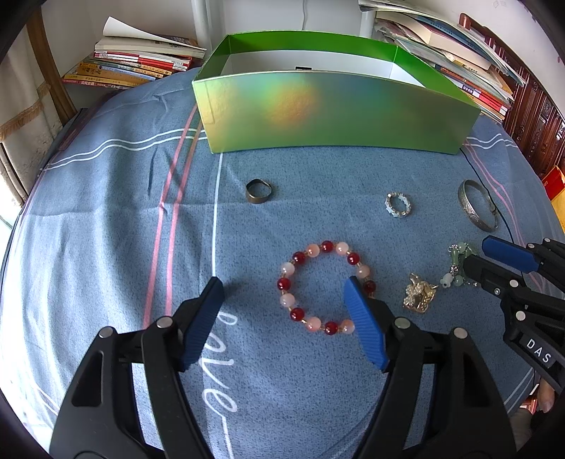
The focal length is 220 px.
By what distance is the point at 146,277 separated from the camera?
0.124m

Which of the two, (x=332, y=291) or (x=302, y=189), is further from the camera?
(x=302, y=189)

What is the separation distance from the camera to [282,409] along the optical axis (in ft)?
0.283

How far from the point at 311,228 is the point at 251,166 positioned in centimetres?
7.3

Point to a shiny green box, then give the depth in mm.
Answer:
(335,113), 152 mm

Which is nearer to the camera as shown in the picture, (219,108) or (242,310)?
(242,310)

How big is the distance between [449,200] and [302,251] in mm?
151

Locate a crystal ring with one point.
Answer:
(398, 205)

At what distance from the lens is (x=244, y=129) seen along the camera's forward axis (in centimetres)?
16.0

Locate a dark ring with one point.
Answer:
(259, 191)

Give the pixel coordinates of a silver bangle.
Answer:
(464, 203)

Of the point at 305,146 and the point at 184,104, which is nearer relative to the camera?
the point at 305,146

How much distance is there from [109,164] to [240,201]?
0.167 metres

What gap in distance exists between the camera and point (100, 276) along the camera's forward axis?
0.121 meters

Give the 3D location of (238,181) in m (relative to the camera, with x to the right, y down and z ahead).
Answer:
(-0.034, -0.033, 0.165)

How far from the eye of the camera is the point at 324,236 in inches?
5.55

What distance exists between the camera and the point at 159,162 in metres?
0.179

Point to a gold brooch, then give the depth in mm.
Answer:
[418,295], 103 mm

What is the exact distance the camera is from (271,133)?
0.548ft

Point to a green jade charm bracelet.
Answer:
(457, 256)

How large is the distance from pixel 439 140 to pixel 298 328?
0.224m

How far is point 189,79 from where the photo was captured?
0.275m

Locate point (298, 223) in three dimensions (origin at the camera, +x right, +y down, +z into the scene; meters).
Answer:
(0.011, -0.001, 0.146)
